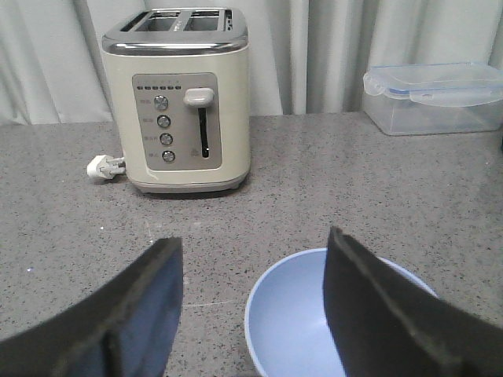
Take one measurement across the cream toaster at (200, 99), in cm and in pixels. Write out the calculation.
Real size ~ 14.3 cm
Edges: (112, 101), (249, 98)
Size in the image = sqrt((249 - 112)**2 + (101 - 98)**2) = 137 px
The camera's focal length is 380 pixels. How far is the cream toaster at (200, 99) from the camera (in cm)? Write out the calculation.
Depth = focal length * real size / size in the image = 380 * 14.3 / 137 = 39.7 cm
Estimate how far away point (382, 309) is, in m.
0.080
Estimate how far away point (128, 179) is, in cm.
50.1
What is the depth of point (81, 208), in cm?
45.0
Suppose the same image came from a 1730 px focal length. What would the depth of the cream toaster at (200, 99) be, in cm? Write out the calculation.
Depth = focal length * real size / size in the image = 1730 * 14.3 / 137 = 180.6 cm
